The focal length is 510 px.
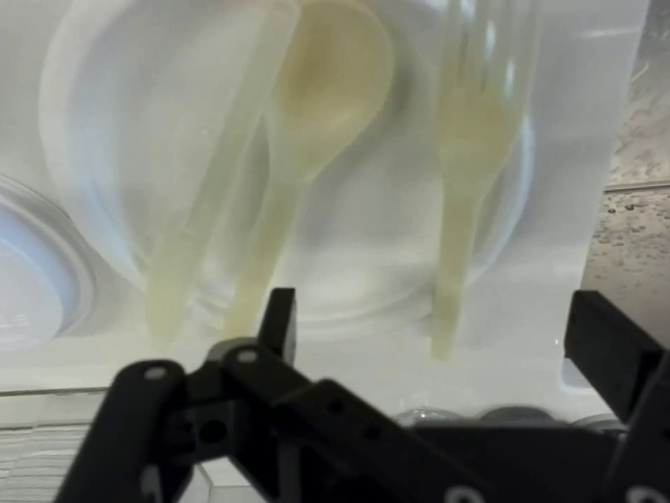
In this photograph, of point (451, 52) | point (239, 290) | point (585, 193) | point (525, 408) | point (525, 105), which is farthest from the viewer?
point (525, 408)

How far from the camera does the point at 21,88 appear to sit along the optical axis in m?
0.160

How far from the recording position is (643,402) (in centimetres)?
9.3

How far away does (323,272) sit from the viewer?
0.205 m

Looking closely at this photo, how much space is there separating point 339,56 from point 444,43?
0.096 feet

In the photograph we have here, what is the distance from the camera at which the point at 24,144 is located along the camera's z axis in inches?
6.83

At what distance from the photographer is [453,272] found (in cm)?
17.8

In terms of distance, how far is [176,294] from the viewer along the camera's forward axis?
0.209 metres

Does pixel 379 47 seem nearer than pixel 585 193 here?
Yes

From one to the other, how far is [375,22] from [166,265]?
0.376 feet

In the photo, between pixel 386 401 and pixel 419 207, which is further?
pixel 386 401

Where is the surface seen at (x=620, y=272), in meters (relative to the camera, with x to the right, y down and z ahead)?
(0.183, 0.013, 0.328)

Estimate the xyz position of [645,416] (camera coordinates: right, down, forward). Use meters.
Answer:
(0.054, 0.029, 0.089)

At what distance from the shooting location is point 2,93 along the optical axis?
0.531ft

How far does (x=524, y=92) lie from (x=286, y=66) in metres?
0.068

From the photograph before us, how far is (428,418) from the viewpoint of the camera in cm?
27.2

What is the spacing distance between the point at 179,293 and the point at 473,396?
15.6 centimetres

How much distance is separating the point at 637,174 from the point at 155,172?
34.2cm

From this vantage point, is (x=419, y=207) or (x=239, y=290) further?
(x=239, y=290)

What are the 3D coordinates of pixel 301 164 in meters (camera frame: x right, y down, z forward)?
(-0.011, -0.028, 0.165)

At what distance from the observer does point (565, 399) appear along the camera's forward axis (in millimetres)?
260

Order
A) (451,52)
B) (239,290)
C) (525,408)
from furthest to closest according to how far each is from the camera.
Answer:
1. (525,408)
2. (239,290)
3. (451,52)

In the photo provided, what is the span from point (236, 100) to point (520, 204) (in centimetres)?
9.6
